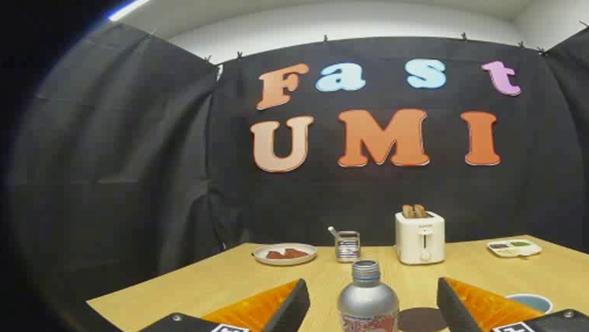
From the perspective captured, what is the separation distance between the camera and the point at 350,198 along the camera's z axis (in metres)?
0.893

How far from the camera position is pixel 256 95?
1.103 m

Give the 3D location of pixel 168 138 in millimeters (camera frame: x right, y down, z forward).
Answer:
(-547, -145, 980)

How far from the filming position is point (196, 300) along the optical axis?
43.7cm

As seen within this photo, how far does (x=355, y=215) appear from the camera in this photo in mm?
878

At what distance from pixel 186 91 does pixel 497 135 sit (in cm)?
133.7

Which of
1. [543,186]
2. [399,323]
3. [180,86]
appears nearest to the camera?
[399,323]

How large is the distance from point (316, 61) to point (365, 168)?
1.923 ft

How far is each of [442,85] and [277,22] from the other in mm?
1016

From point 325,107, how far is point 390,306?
88.4 cm

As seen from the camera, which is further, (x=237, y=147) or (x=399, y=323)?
(x=237, y=147)

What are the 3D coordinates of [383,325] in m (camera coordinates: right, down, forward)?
(0.080, 0.186, 0.196)

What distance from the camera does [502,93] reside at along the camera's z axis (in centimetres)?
74.1

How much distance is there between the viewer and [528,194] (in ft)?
2.128

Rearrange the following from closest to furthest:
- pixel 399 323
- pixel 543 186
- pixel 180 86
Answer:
pixel 399 323 < pixel 543 186 < pixel 180 86

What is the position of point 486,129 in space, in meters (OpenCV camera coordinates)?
(0.707, -0.189, 0.749)

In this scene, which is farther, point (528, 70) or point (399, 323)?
point (528, 70)

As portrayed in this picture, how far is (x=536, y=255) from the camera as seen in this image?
0.425m

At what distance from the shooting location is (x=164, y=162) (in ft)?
3.153

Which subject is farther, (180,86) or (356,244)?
(180,86)

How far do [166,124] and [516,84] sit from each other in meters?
1.494

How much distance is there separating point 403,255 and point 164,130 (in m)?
1.031

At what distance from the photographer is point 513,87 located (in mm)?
725
